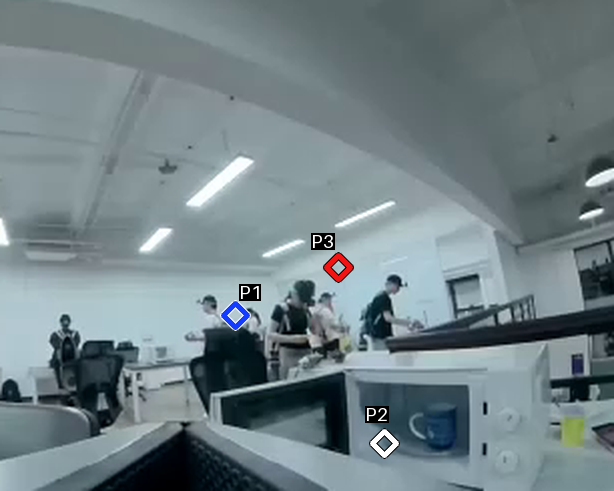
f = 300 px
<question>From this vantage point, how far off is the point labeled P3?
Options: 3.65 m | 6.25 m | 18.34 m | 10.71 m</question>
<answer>6.25 m</answer>
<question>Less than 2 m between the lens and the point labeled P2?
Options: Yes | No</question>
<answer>Yes</answer>
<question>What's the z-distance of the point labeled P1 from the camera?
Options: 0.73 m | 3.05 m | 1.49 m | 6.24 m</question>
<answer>6.24 m</answer>
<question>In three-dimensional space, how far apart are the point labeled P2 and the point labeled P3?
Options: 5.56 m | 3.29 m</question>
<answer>5.56 m</answer>
